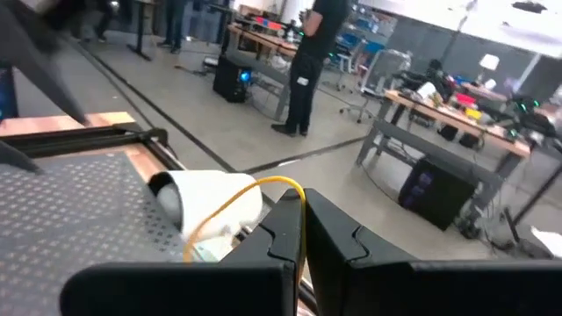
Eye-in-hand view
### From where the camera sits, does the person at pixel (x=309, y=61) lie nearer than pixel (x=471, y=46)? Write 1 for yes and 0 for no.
1

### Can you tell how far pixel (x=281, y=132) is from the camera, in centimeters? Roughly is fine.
around 339 centimeters

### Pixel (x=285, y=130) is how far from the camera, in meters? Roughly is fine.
around 3.39 meters

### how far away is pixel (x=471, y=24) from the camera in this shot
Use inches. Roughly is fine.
around 156 inches

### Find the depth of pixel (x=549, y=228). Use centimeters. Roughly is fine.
around 288 centimeters

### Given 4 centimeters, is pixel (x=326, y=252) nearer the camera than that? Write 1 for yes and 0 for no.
0

